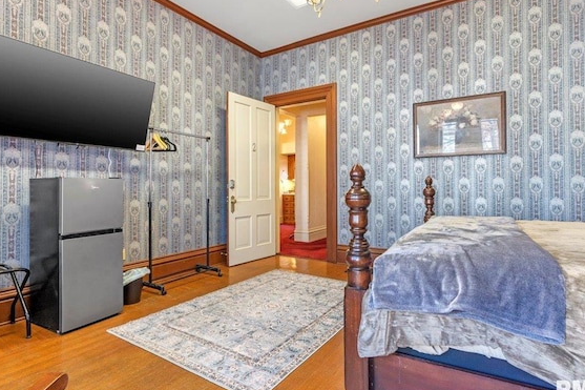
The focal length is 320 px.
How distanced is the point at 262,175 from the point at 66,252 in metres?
2.63

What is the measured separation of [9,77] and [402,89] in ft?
11.7

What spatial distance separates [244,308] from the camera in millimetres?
2649

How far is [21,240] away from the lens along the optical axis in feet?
8.52

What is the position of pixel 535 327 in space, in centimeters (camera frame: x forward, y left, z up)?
(104, -79, -43)

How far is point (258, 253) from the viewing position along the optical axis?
14.8 feet

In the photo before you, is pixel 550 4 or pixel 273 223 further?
pixel 273 223

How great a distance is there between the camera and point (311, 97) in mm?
4423

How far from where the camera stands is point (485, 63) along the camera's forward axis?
3252mm

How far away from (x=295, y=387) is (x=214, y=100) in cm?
350

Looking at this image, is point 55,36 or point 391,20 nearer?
point 55,36

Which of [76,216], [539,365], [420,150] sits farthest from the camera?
[420,150]

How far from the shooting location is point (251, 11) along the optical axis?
370 centimetres

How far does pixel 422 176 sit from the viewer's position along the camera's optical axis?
142 inches

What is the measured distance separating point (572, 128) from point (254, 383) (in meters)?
3.44

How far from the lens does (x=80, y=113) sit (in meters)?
2.66

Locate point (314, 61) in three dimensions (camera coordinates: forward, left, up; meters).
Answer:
(4.37, -0.31, 1.83)

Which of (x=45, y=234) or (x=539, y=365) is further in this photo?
(x=45, y=234)

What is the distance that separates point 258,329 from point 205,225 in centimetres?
212

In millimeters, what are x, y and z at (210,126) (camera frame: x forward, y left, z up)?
(4157, 1037, 873)

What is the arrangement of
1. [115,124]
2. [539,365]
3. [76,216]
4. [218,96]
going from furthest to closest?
[218,96] > [115,124] > [76,216] > [539,365]

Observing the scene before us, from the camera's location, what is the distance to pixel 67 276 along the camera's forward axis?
2.32 metres

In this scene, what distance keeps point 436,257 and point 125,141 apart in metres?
2.82
